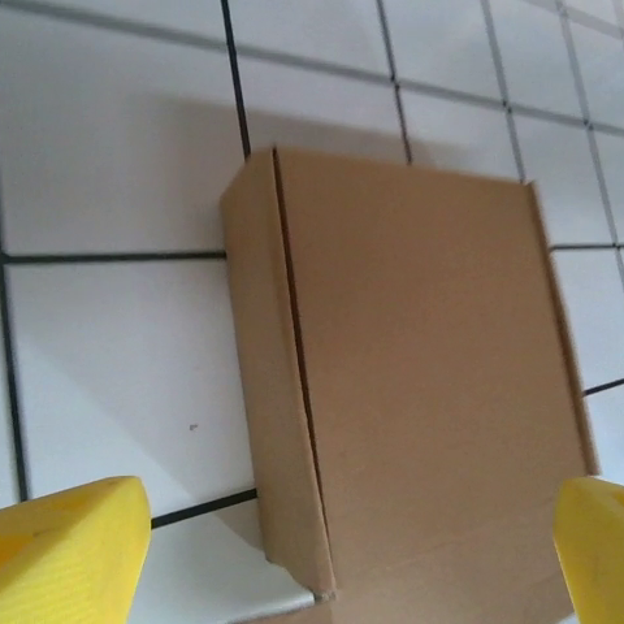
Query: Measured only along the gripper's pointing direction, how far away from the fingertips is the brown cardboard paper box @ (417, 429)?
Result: 0.087 m
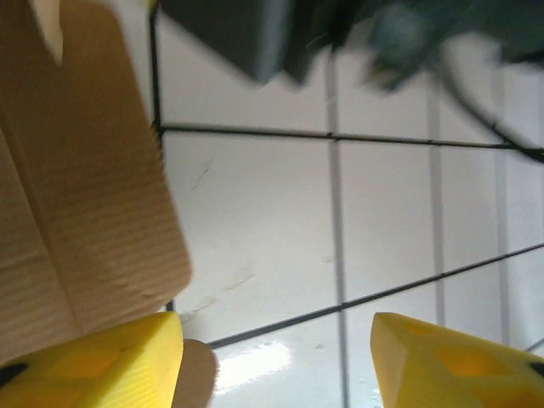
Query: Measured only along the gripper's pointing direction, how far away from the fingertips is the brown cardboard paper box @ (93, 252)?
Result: 0.039 m
